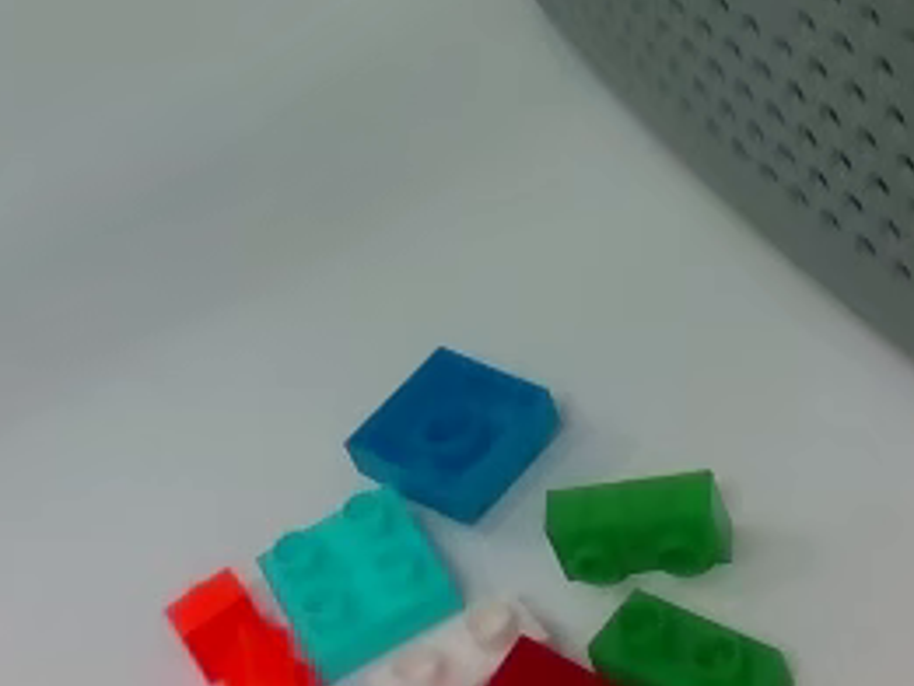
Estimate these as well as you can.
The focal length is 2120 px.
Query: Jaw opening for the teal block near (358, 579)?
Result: I'd put it at 0.031 m.
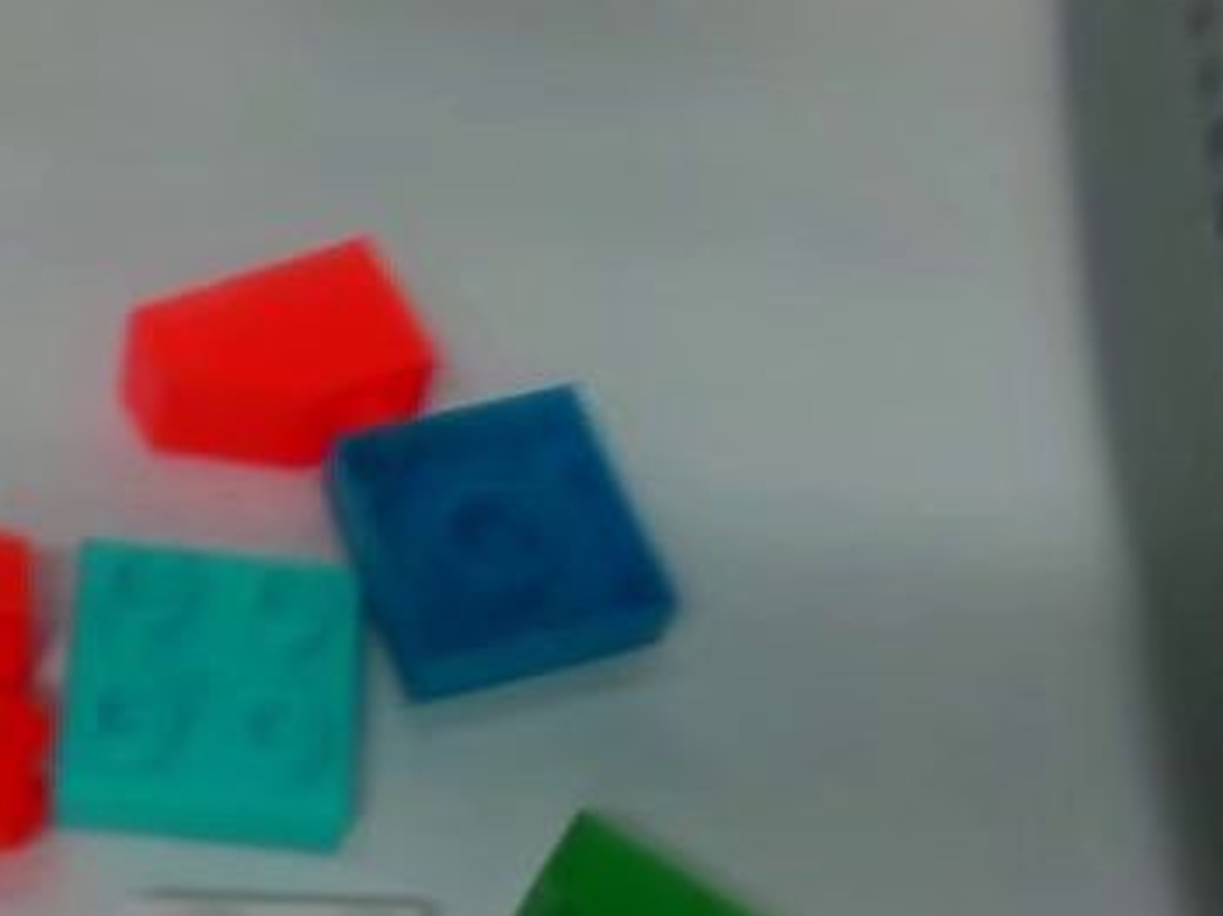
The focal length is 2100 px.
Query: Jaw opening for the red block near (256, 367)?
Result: I'd put it at 0.024 m.
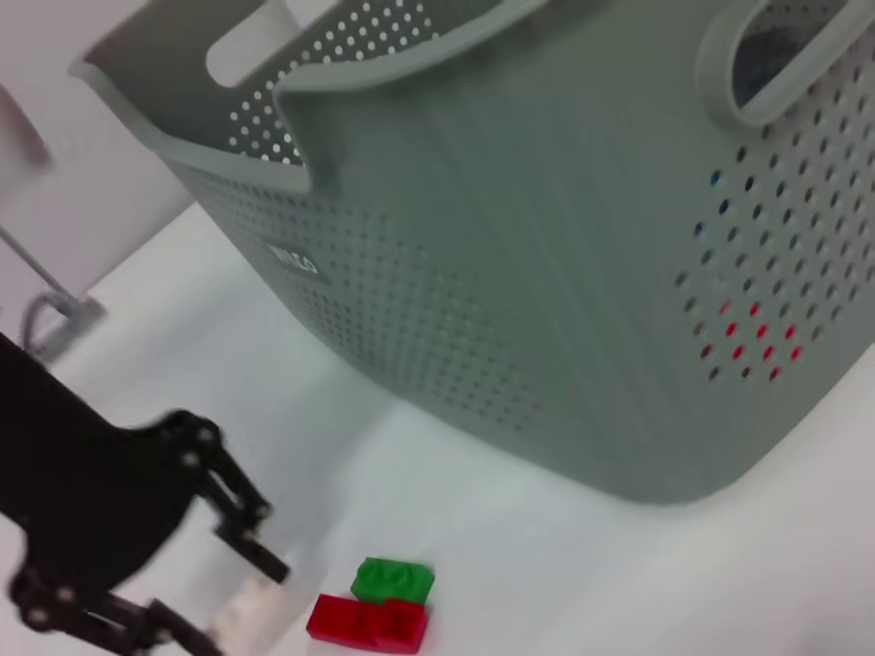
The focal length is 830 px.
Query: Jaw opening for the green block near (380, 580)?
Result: I'd put it at 0.014 m.
